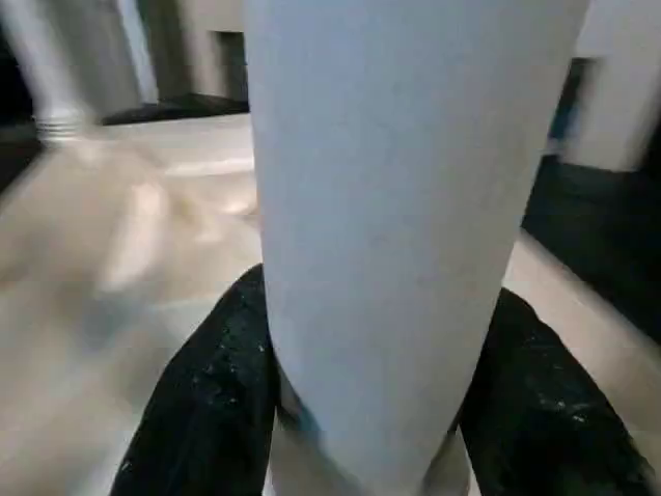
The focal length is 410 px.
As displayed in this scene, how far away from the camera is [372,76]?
45mm

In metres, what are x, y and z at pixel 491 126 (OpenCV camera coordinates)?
(0.018, -0.014, 0.047)

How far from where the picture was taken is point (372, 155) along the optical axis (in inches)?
1.90

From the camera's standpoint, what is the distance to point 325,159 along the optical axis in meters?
0.05

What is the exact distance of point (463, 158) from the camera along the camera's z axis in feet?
0.16

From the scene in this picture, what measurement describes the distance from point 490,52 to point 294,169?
2.6 cm

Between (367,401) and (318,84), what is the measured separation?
4.7 cm

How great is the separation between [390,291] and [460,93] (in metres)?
0.03

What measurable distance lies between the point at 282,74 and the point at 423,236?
1.03 inches

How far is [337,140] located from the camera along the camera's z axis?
4.9 cm

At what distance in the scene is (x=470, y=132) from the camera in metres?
0.05

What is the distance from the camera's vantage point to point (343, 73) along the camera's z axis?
4.6 centimetres

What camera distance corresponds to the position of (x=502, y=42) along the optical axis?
0.04 meters

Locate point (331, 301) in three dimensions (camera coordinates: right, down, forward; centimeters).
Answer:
(0.0, 0.8, 5.9)
